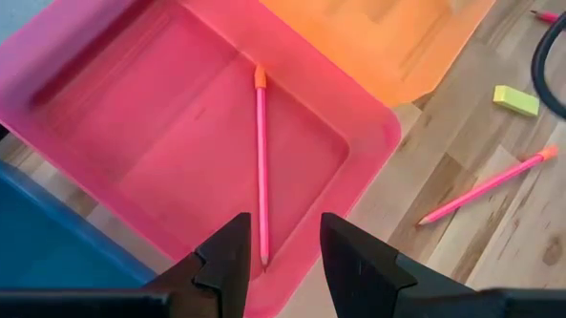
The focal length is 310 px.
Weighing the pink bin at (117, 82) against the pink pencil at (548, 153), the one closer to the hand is the pink bin.
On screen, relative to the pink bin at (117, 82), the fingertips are lower.
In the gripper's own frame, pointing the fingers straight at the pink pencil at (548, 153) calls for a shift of 29.8 cm to the right and 3.5 cm down.
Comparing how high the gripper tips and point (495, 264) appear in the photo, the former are higher.
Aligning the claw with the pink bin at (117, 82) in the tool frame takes 14.0 cm to the left and 3.9 cm up.
